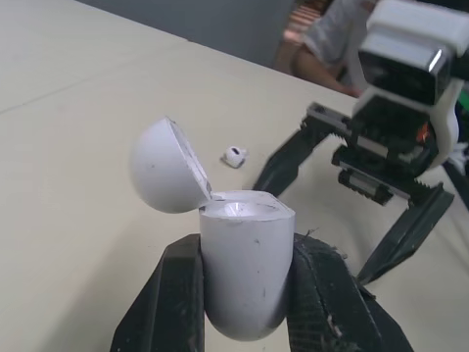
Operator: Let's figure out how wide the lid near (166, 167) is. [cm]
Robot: Close to 1.5 cm.
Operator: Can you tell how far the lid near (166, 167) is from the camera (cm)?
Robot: It's roughly 8.1 cm from the lens.
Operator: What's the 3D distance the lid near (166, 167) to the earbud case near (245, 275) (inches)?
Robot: Looks like 1.1 in.
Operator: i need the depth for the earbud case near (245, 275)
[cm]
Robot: It's roughly 7.5 cm from the lens.
